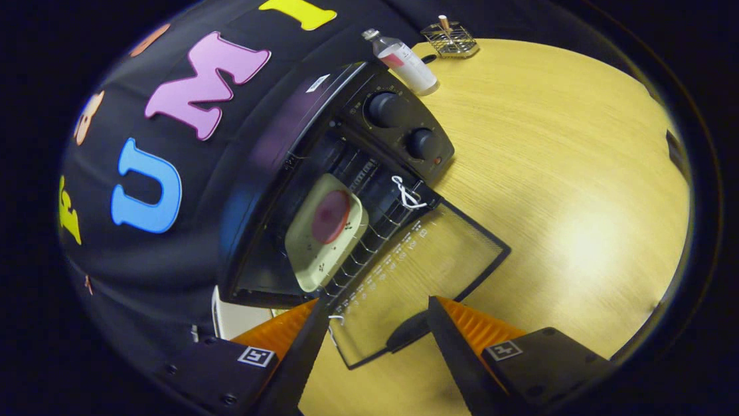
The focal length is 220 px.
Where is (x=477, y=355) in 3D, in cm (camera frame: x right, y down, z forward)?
(4.7, 7.3, 6.4)

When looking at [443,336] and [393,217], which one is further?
[393,217]

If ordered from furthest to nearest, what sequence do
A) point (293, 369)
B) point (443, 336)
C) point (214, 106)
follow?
1. point (214, 106)
2. point (443, 336)
3. point (293, 369)

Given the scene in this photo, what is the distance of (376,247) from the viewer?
25.8 centimetres

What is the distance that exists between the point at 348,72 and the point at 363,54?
658 mm

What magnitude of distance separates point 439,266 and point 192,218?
2.586 feet

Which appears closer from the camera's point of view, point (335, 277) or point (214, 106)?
point (335, 277)

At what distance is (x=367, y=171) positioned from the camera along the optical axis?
0.301 m

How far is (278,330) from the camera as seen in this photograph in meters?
0.094

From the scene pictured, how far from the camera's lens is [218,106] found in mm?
468

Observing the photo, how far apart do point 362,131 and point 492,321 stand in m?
0.193

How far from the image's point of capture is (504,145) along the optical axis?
23.3 cm

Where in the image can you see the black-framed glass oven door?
(420, 280)

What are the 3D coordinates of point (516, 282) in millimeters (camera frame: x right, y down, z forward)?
(151, 87, 174)

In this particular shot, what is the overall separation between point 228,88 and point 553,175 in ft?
2.581

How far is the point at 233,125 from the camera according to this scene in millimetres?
529

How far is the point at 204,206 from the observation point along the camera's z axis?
23.33 inches

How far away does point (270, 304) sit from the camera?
25.0 cm
